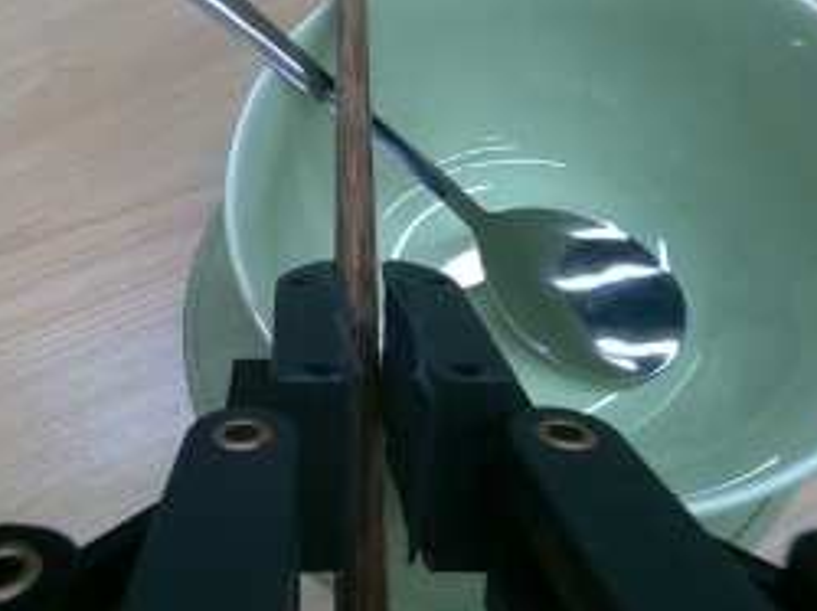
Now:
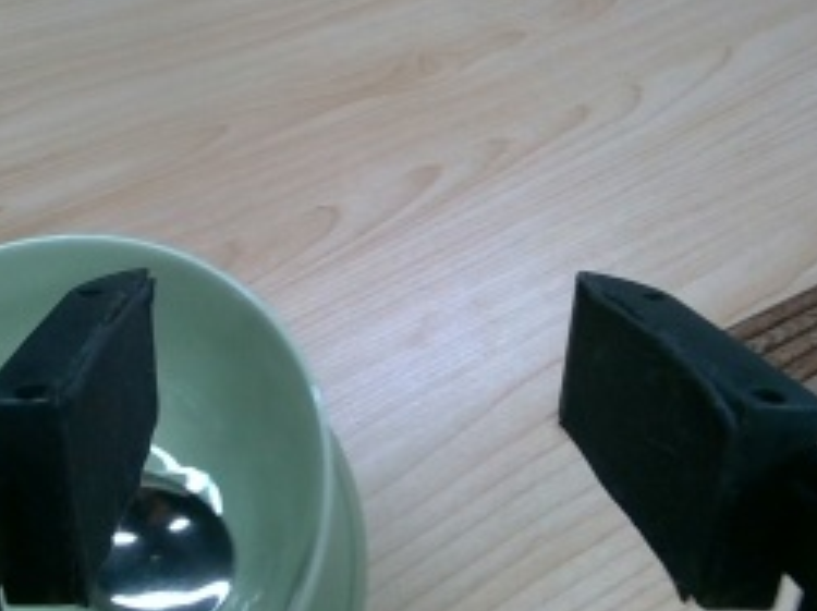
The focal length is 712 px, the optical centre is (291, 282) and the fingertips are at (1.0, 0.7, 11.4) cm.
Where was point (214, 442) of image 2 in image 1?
[649, 200]
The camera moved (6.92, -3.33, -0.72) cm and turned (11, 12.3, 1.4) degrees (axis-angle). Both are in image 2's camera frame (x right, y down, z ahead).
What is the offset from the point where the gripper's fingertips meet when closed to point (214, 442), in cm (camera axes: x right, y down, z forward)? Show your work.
In image 1: (649, 200)
Lens distortion: small
Corrected for the turn = (649, 200) rotated by (-11, -12.3, -1.4) degrees = (472, 332)
Shift in x = 472 − 214 = 258 px
Pixels from centre = 472 − 291 = 181 px
Depth = (focal length × move right − pixels from centre × move ahead) / shift = (712 × 6.92 − 181 × (-0.72)) / 258 = (4927.04 − (-130.32)) / 258 = 5057.36 / 258 = 19.6 cm
Right of the camera = (x − centre x) × depth / focal length = (214 − 291) × 19.6 / 712 = -2.1 cm
Down from the camera = (y − centre y) × depth / focal length = (442 − 282) × 19.6 / 712 = 4.4 cm
Offset = (right, down, depth) − fingertips = (-2.1, 4.4, 19.6) − (1.0, 0.7, 11.4) = (-3.1, 3.7, 8.2) cm
If I closed now, would that point be between the fingertips? no
